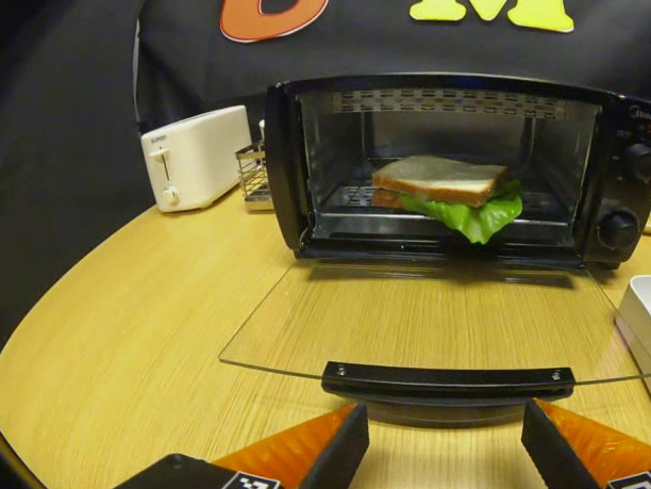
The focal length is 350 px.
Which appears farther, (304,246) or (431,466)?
(304,246)

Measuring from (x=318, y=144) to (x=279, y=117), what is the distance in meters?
0.06

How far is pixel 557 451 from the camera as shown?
0.237 feet

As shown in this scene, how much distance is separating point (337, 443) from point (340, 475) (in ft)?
0.05

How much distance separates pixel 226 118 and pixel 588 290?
59.4 centimetres

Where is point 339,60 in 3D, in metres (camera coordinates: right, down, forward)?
(-0.007, -0.410, 0.589)

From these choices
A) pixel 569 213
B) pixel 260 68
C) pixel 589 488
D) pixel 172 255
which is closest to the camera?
pixel 589 488

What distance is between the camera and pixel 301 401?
20.0 centimetres

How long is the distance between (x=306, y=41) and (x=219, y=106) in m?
0.25

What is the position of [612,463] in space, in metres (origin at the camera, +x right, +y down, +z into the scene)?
(0.077, 0.077, 0.053)

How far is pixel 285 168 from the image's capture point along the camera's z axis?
292mm

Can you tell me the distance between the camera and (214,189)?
0.53 meters

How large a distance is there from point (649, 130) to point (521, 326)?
0.682ft

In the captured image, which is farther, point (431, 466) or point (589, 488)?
point (431, 466)

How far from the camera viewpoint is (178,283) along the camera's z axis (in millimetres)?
356

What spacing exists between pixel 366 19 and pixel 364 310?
620 millimetres

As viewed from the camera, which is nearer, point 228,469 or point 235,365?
point 228,469

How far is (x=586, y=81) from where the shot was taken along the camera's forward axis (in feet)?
1.48

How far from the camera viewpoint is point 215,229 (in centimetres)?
46.1

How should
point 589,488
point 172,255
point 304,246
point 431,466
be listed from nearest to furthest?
point 589,488, point 431,466, point 304,246, point 172,255

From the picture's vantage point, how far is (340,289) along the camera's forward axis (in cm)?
29.5

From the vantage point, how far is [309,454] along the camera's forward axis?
99mm

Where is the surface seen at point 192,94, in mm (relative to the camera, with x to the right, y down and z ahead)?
(-361, -397, 706)
